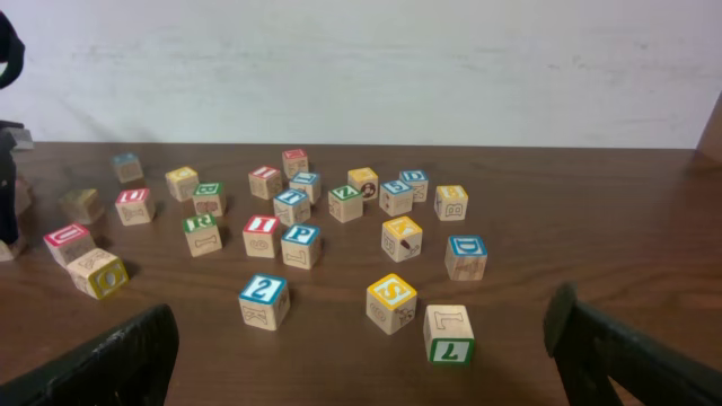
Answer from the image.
### fingertips to the yellow-faced cube @ (402,231) under 8 in? (yes/no)
no

### What's the approach distance from the fingertips to the green-faced cube @ (447,326)? Report lengths in inches. Round it.
5 in

### The green-faced cube @ (447,326), left of the hand or right of it?
right

